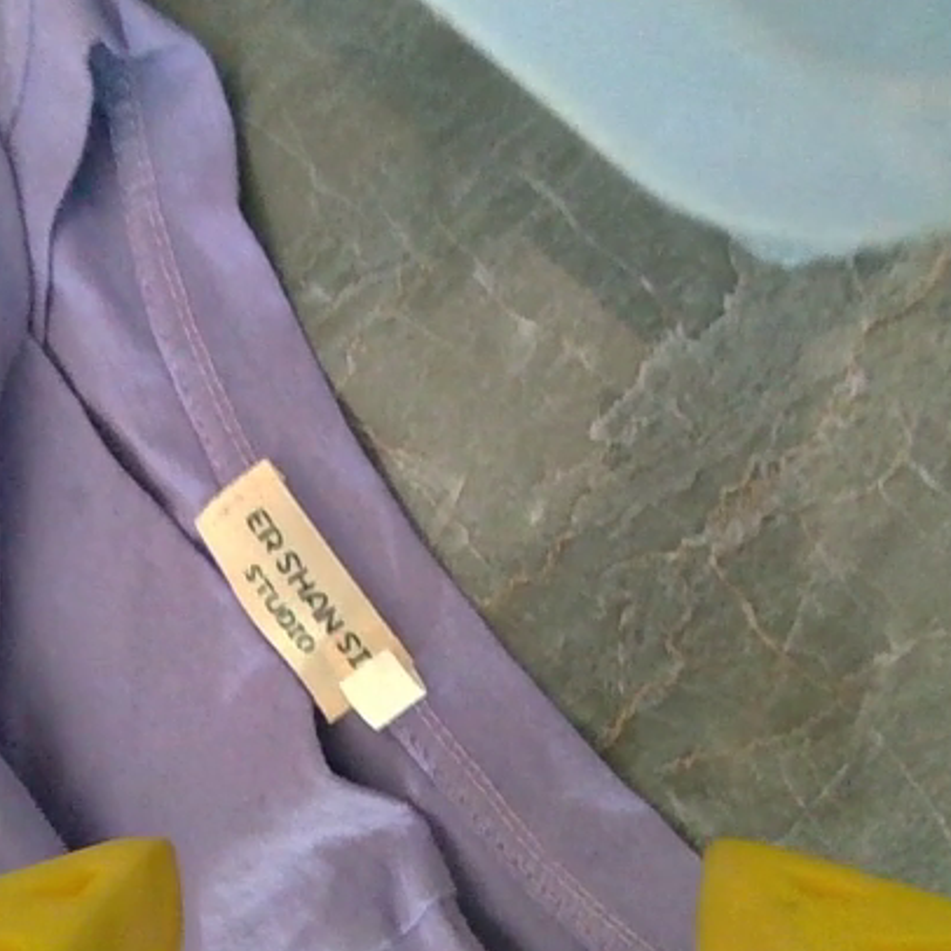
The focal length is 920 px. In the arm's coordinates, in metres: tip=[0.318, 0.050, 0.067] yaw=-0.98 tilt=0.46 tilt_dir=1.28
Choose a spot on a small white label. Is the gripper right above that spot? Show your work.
Small white label: pixel (300, 593)
Going straight down, the gripper lands at: (541, 732)
Gap right in the image ≈ -0.036 m
Gap up in the image ≈ 0.022 m
Image right, in the arm's axes = (cos(yaw), sin(yaw)) = (cos(-0.98), sin(-0.98)) = (0.557, -0.830)
Image up, in the arm's axes = (-sin(yaw), cos(yaw)) = (0.830, 0.557)
Move = gap right × image right + gap up × image up = -0.036 × (0.557, -0.830) + 0.022 × (0.830, 0.557) = (-0.002, 0.042) m
New position = tip + move = (0.318, 0.050) + (-0.002, 0.042) = (0.316, 0.092) m
Length of the move = √((-0.002)² + 0.042²) = 0.042 m
Lined up (within 0.02 m)? 0.042 ≥ 0.02, so no
